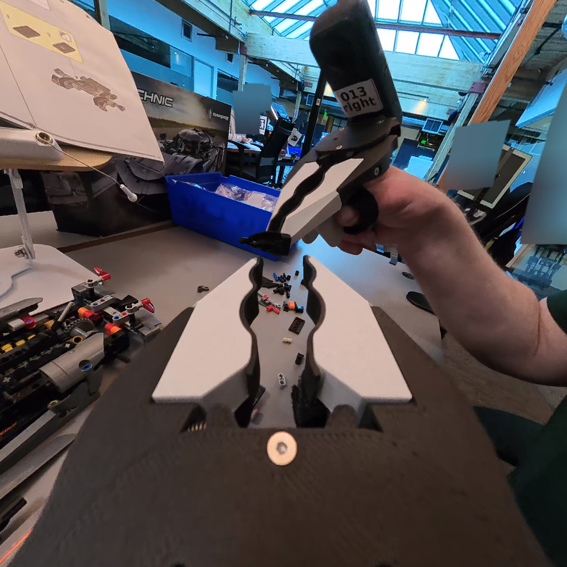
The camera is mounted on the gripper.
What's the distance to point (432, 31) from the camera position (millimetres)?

About 4230 millimetres.

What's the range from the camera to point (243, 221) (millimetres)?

That's 486 millimetres.

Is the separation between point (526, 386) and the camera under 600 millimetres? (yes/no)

No.

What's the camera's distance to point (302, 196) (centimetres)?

Looks like 21.3 centimetres.

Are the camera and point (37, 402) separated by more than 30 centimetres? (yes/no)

No.

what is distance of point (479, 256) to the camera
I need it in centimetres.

Estimated at 24.9 centimetres.

